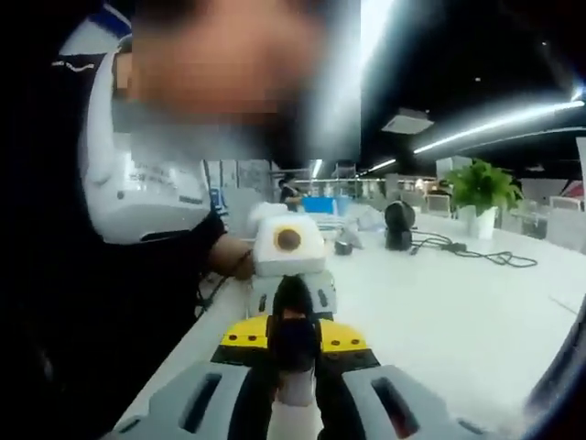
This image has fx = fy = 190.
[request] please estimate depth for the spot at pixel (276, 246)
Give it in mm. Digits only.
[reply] 203
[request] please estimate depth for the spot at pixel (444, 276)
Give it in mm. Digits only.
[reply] 303
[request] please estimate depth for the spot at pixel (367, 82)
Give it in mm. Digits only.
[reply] 2218
